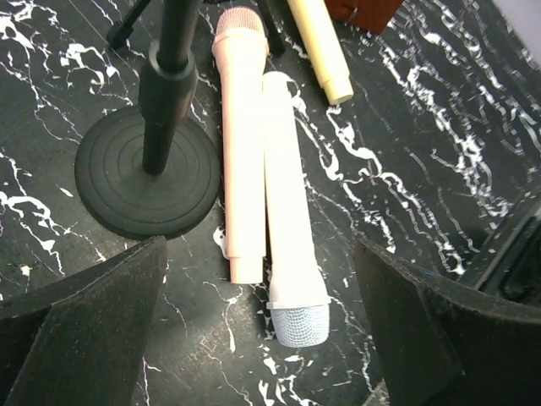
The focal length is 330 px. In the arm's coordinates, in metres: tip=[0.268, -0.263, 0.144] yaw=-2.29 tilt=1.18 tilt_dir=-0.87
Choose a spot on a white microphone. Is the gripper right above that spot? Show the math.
White microphone: pixel (299, 300)
Where the gripper would land: (203, 270)
Offset right in the image ≈ 0.062 m
Offset up in the image ≈ -0.023 m
Image right, in the arm's axes = (cos(yaw), sin(yaw)) = (cos(-2.29), sin(-2.29)) = (-0.659, -0.752)
Image up, in the arm's axes = (-sin(yaw), cos(yaw)) = (0.752, -0.659)
Move = offset right · image right + offset up · image up = 0.062 · (-0.659, -0.752) + (-0.023) · (0.752, -0.659) = (-0.058, -0.031) m
New position = tip + move = (0.268, -0.263) + (-0.058, -0.031) = (0.210, -0.294) m
Distance to move = √((-0.058)² + (-0.031)²) = 0.066 m
Lined up (within 0.02 m)? 0.066 ≥ 0.02, so no
